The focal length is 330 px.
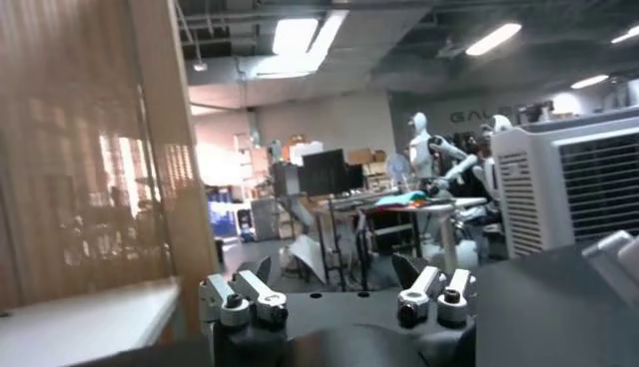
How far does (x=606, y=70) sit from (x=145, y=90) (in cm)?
890.8

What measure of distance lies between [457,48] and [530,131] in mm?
6052

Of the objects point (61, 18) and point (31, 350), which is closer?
point (31, 350)

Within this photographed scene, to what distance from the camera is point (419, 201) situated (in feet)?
6.474

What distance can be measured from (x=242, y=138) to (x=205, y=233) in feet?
20.154

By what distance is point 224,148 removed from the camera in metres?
6.885

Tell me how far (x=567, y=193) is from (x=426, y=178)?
1751mm

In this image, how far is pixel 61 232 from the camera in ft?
3.982

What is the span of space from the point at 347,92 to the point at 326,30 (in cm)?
227.2

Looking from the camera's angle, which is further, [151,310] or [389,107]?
[389,107]

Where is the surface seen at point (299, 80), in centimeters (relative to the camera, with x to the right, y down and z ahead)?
(-43.5, -213.4, 670.0)

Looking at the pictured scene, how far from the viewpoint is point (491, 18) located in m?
6.245

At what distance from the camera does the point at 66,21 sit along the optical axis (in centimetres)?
119.2

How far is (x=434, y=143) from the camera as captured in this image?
9.526ft

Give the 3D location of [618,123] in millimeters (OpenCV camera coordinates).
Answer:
(1199, -248, 1307)

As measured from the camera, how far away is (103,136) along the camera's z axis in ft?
4.120

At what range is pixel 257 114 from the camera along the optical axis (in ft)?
23.299

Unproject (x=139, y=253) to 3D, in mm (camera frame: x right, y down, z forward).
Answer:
(-718, 273, 1292)

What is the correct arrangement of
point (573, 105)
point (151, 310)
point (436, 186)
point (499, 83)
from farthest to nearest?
point (499, 83) → point (573, 105) → point (436, 186) → point (151, 310)

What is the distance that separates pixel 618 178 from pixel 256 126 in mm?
6452

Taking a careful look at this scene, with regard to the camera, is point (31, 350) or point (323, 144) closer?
point (31, 350)

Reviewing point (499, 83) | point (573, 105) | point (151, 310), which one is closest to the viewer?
point (151, 310)

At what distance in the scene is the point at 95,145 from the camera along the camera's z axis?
1248 mm
